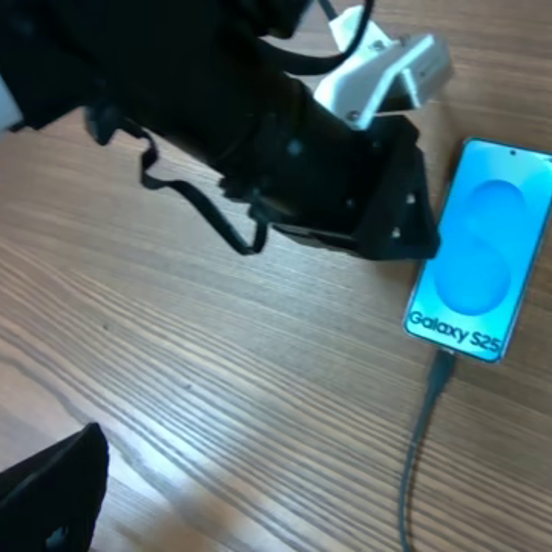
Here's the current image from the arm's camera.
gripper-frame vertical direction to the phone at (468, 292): down
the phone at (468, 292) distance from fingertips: 26.1 cm
